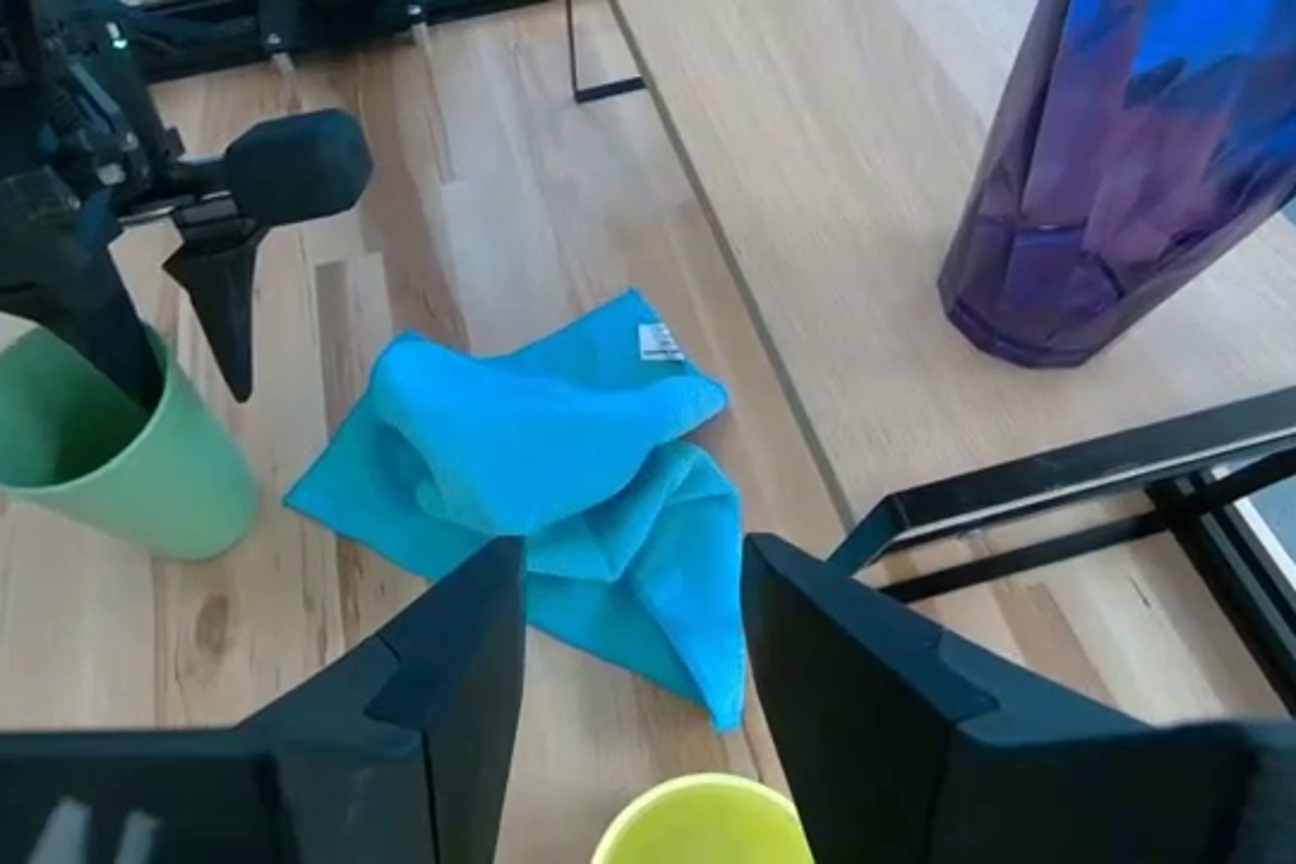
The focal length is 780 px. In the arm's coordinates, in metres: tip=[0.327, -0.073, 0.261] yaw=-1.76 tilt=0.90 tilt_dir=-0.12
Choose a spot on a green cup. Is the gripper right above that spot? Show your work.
Green cup: pixel (140, 476)
Spot straight below the gripper: (642, 794)
Gap right in the image ≈ -0.200 m
Gap up in the image ≈ 0.105 m
Image right, in the arm's axes = (cos(yaw), sin(yaw)) = (cos(-1.76), sin(-1.76)) = (-0.188, -0.982)
Image up, in the arm's axes = (-sin(yaw), cos(yaw)) = (0.982, -0.188)
Move = gap right × image right + gap up × image up = -0.200 × (-0.188, -0.982) + 0.105 × (0.982, -0.188) = (0.141, 0.177) m
Goal = tip + move = (0.327, -0.073) + (0.141, 0.177) = (0.468, 0.104) m
Distance to move = √(0.141² + 0.177²) = 0.226 m
Lined up (within 0.02 m)? 0.226 ≥ 0.02, so no
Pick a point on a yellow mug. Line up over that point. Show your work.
Yellow mug: pixel (711, 817)
Spot straight below the gripper: (642, 794)
Gap right in the image ≈ 0.023 m
Gap up in the image ≈ -0.016 m
Image right, in the arm's axes = (cos(yaw), sin(yaw)) = (cos(-1.76), sin(-1.76)) = (-0.188, -0.982)
Image up, in the arm's axes = (-sin(yaw), cos(yaw)) = (0.982, -0.188)
Move = gap right × image right + gap up × image up = 0.023 × (-0.188, -0.982) + (-0.016) × (0.982, -0.188) = (-0.020, -0.020) m
Goal = tip + move = (0.327, -0.073) + (-0.020, -0.020) = (0.307, -0.093) m
Distance to move = √((-0.020)² + (-0.020)²) = 0.028 m
Lined up already (within 0.02 m)? 0.028 ≥ 0.02, so no
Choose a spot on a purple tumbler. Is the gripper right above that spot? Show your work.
Purple tumbler: pixel (1155, 147)
Spot straight below the gripper: (642, 794)
Gap right in the image ≈ 0.130 m
Gap up in the image ≈ 0.118 m
Image right, in the arm's axes = (cos(yaw), sin(yaw)) = (cos(-1.76), sin(-1.76)) = (-0.188, -0.982)
Image up, in the arm's axes = (-sin(yaw), cos(yaw)) = (0.982, -0.188)
Move = gap right × image right + gap up × image up = 0.130 × (-0.188, -0.982) + 0.118 × (0.982, -0.188) = (0.091, -0.150) m
Goal = tip + move = (0.327, -0.073) + (0.091, -0.150) = (0.418, -0.223) m
Distance to move = √(0.091² + (-0.150)²) = 0.175 m
Lined up (within 0.02 m)? 0.175 ≥ 0.02, so no
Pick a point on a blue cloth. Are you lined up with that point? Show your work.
Blue cloth: pixel (519, 445)
Spot straight below the gripper: (642, 794)
Gap right in the image ≈ -0.052 m
Gap up in the image ≈ 0.144 m
Image right, in the arm's axes = (cos(yaw), sin(yaw)) = (cos(-1.76), sin(-1.76)) = (-0.188, -0.982)
Image up, in the arm's axes = (-sin(yaw), cos(yaw)) = (0.982, -0.188)
Move = gap right × image right + gap up × image up = -0.052 × (-0.188, -0.982) + 0.144 × (0.982, -0.188) = (0.151, 0.024) m
Goal = tip + move = (0.327, -0.073) + (0.151, 0.024) = (0.478, -0.049) m
Distance to move = √(0.151² + 0.024²) = 0.153 m
Lined up (within 0.02 m)? 0.153 ≥ 0.02, so no
